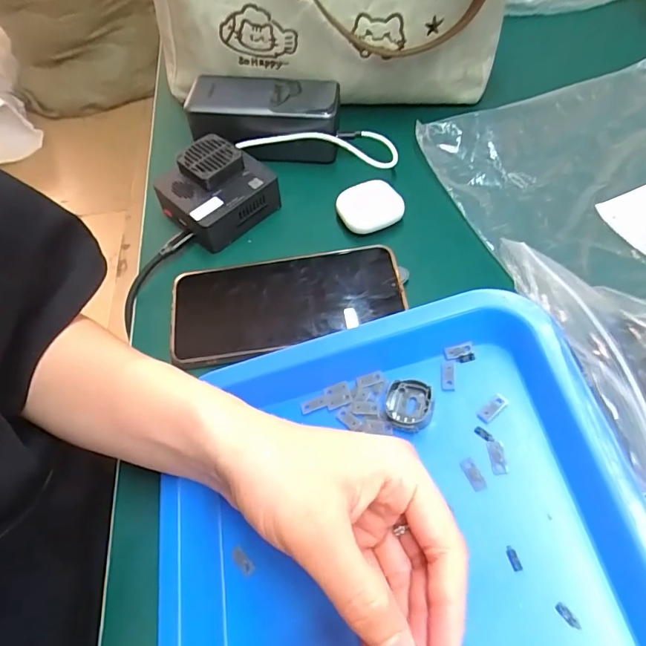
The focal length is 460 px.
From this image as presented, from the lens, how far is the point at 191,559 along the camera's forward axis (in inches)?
9.90

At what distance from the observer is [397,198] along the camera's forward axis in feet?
1.224

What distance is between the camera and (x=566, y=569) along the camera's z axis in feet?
0.673

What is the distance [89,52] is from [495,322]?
1853 mm

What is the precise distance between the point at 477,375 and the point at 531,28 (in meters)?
0.545

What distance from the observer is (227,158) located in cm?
36.6

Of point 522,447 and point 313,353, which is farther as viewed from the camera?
point 313,353

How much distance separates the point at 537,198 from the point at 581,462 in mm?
248

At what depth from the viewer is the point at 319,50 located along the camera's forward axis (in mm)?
413

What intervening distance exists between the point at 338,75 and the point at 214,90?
0.376 feet

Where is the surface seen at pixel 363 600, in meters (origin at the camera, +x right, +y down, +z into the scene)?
(0.014, 0.096, 0.160)

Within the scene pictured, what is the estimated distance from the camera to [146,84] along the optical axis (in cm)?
167.8

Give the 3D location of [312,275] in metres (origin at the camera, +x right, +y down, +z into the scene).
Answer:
(-0.008, -0.035, 0.344)

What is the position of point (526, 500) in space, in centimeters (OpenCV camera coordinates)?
(9.8, 8.6, 22.2)

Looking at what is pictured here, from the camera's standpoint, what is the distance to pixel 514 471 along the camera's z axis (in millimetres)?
230

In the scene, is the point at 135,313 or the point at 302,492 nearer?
the point at 302,492

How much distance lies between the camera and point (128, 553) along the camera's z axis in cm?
25.4

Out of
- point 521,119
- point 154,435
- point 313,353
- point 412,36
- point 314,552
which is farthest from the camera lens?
point 521,119

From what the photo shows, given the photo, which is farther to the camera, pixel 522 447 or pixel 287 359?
pixel 287 359

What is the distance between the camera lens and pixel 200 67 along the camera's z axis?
1.406 ft

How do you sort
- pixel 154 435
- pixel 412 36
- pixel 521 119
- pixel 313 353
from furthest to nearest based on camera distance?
pixel 521 119, pixel 412 36, pixel 313 353, pixel 154 435

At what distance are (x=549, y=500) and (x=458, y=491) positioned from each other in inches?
1.63

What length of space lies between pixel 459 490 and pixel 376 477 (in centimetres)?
7.0
